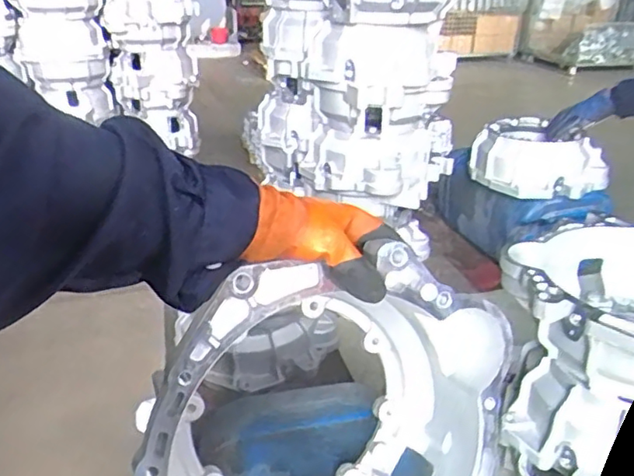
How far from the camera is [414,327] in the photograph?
0.601 meters

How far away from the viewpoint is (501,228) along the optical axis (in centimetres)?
157.0

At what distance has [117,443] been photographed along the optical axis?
5.747ft

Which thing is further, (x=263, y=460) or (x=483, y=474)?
(x=263, y=460)

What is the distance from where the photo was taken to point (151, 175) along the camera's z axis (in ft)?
1.261

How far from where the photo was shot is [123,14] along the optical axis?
2.258 metres

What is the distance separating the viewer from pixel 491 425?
0.560 metres

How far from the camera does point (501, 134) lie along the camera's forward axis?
1.500 m

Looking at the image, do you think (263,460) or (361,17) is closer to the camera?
(263,460)

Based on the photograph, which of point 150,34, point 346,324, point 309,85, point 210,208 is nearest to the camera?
point 210,208

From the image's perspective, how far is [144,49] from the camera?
2332 mm

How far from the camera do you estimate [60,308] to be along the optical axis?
7.135 ft

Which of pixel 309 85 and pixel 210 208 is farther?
pixel 309 85

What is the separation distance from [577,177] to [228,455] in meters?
1.065

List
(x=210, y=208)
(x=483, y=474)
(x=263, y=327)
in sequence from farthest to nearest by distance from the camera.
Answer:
1. (x=263, y=327)
2. (x=483, y=474)
3. (x=210, y=208)

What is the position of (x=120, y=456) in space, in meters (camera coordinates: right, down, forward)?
(-0.564, 0.629, 1.726)

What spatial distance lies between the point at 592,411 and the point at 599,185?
78.6cm

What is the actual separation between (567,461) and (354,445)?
0.307 meters

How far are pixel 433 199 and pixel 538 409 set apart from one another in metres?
1.018

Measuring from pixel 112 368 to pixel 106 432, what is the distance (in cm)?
26.2

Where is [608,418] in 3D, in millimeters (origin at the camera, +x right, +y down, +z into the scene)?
(374, 231, 769)

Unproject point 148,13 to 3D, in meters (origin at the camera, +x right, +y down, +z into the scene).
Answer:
(-0.640, -0.849, 2.273)

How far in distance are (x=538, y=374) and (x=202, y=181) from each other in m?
0.640
